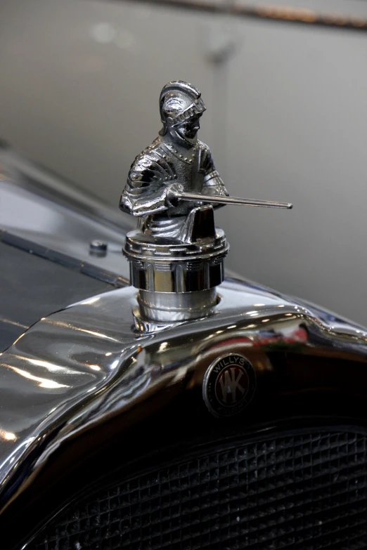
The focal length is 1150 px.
The camera is separated from the chrome knight hood ornament by 80.3 cm.
A grasp on the round enamel badge requires a jaw opening of about 4.4 cm.
Judging from the image, the knight figure is about 10.6 cm long.
To grasp the chrome knight hood ornament, the gripper must open about 11.7 cm.
Measured from the camera, the knight figure is 79.7 cm away.
The picture puts the chrome lance at a depth of 78.3 cm.
Comparing the chrome lance and the chrome base, the one that measures more along its longest axis is the chrome lance.
The physical width of the knight figure comes out to 6.1 cm.
